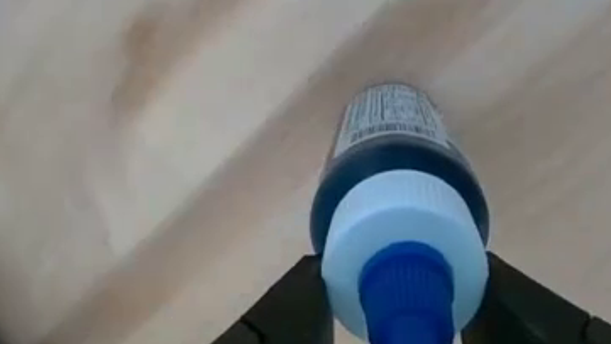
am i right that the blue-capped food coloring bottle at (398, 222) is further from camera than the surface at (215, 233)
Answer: no
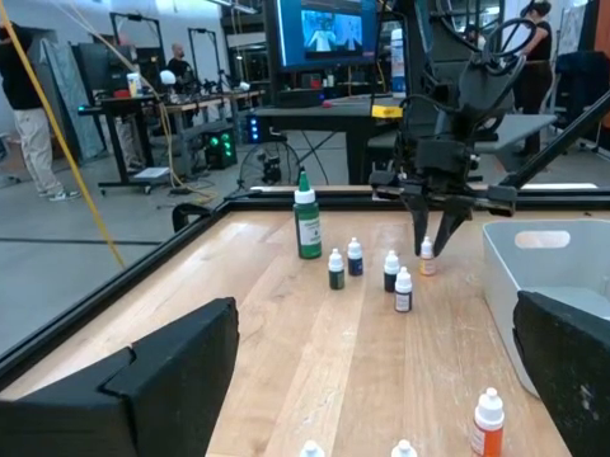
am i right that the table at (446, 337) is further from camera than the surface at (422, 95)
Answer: no
